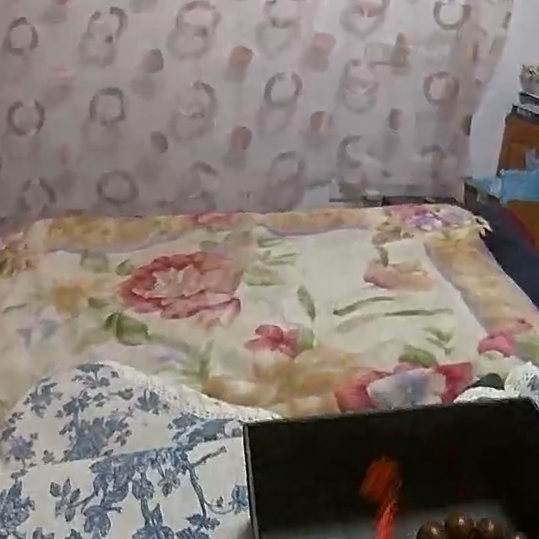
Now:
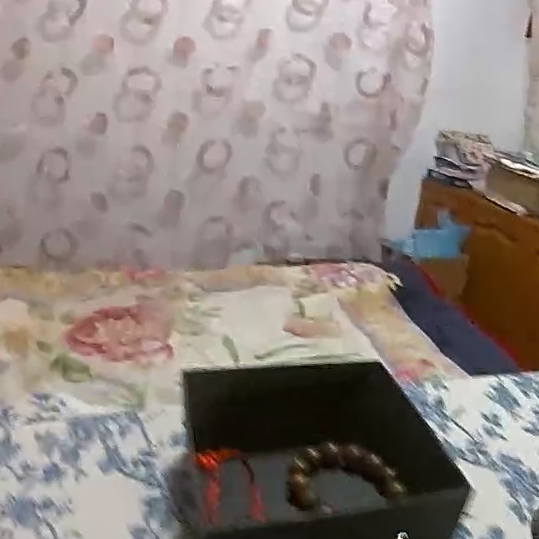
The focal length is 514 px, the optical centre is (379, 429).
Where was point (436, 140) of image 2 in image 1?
[521, 75]
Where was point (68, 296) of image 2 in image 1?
[125, 245]
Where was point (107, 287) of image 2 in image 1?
[169, 233]
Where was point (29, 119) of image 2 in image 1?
[77, 62]
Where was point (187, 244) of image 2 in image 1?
[256, 182]
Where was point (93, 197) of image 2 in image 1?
[152, 137]
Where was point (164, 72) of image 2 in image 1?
[222, 5]
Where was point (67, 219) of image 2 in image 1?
[124, 161]
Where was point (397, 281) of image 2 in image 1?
[487, 226]
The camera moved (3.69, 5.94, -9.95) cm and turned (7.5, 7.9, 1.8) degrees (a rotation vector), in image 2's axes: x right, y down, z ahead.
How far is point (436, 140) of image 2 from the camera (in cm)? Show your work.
Match in image 1: (521, 75)
Lens distortion: too large to triangulate
Depth: about 213.3 cm
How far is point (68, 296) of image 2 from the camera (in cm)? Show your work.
Match in image 1: (125, 245)
Lens distortion: too large to triangulate
Depth: about 110.8 cm
